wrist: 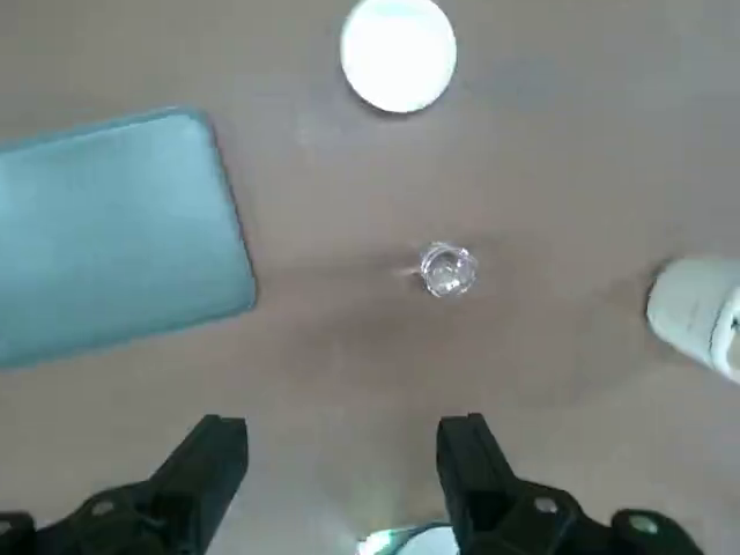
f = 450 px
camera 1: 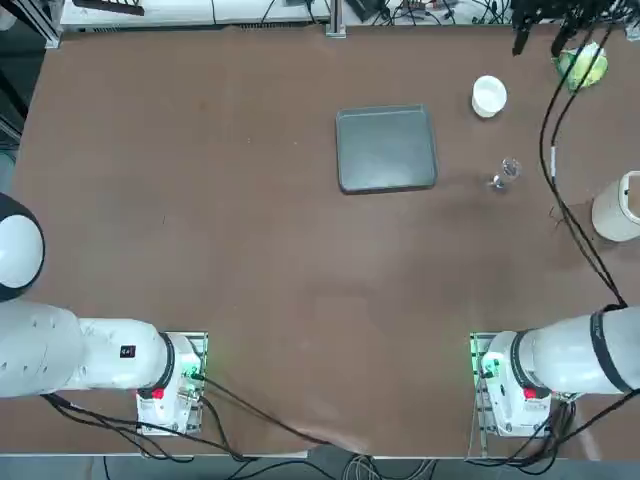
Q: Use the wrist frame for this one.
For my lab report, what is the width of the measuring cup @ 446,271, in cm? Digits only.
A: 7.2
